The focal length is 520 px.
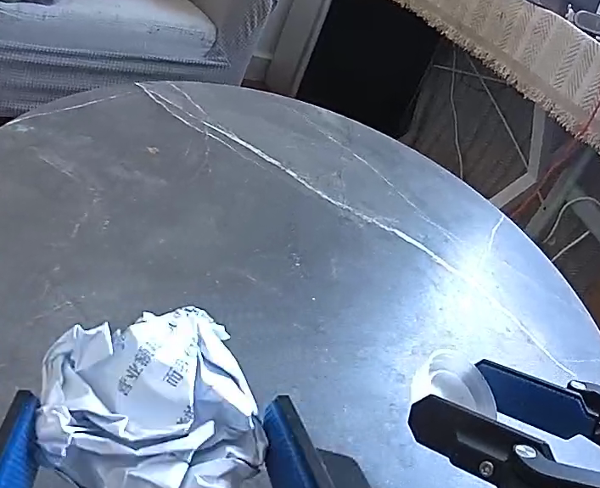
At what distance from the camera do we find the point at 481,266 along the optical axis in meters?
0.376

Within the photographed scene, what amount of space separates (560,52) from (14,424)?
42.25 inches

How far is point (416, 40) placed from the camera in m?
1.645

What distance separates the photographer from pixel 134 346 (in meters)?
0.108

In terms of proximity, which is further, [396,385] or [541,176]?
[541,176]

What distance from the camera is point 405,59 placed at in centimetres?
168.0

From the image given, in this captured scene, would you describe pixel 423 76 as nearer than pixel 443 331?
No

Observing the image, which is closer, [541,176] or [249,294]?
[249,294]

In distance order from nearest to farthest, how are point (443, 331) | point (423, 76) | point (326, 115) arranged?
point (443, 331) < point (326, 115) < point (423, 76)

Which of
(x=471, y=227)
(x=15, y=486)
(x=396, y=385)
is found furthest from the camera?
(x=471, y=227)

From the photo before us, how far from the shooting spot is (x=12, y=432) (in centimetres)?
8.6

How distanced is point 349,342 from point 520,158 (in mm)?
1396

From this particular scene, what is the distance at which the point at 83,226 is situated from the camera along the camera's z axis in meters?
0.240

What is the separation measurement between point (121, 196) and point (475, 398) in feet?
0.665

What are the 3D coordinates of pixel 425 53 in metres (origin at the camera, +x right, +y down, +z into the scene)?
(0.465, -0.645, 1.698)

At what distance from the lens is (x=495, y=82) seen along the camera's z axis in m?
1.532

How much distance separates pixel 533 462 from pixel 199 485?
9.6cm

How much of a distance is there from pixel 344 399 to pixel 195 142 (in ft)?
0.652

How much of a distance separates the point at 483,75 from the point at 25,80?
1350 mm

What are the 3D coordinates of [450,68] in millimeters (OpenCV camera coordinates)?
(549, -595, 1695)

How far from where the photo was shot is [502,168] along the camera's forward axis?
1.513m

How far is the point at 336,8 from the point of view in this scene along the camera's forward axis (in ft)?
4.873

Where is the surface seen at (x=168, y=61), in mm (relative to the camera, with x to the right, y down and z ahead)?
(-261, -390, 1033)
